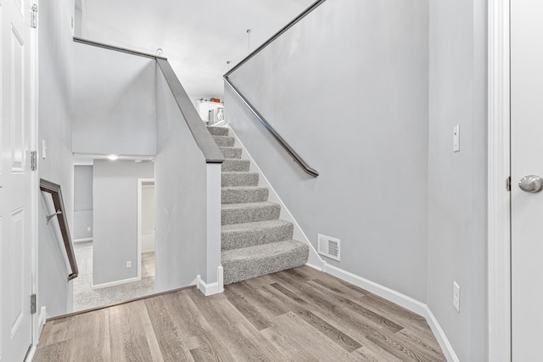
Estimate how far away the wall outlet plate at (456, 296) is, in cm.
130.9
